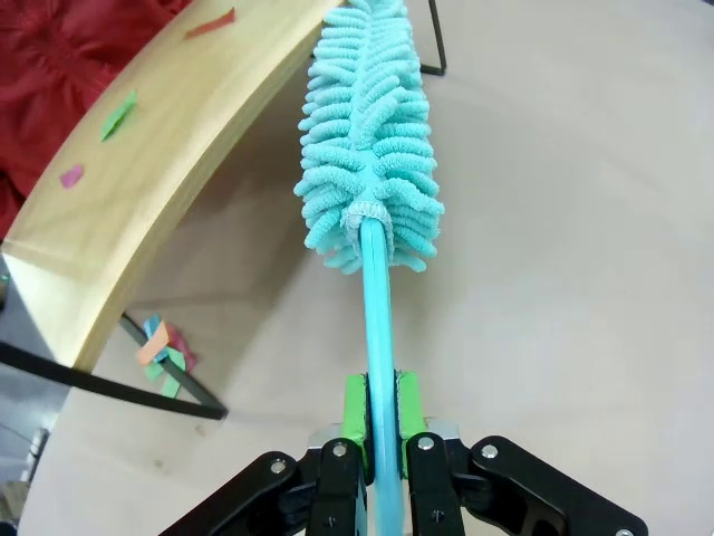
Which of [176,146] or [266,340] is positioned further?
[266,340]

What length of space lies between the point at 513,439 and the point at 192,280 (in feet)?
0.997

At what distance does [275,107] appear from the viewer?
424mm

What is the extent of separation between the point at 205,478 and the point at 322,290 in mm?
183

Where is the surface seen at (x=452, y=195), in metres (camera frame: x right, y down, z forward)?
(0.075, -0.066, 0.328)

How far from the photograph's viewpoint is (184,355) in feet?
1.079

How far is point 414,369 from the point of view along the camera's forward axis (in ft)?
0.923

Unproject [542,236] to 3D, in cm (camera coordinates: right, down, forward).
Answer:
(14.1, -3.1, 29.6)

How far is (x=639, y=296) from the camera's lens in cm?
25.9

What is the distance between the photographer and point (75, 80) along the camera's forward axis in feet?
1.202

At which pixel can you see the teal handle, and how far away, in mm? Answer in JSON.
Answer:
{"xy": [378, 324], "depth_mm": 140}

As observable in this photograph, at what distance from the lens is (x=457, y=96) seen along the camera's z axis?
370mm

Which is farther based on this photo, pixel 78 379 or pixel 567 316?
pixel 567 316

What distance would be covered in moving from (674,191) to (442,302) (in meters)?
0.240

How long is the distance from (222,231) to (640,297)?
37.0 cm

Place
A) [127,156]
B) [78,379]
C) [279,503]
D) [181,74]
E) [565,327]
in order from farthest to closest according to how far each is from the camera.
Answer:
[565,327] > [181,74] > [127,156] > [78,379] > [279,503]

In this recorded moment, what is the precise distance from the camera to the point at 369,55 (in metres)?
0.180

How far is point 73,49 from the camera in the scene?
0.342 metres
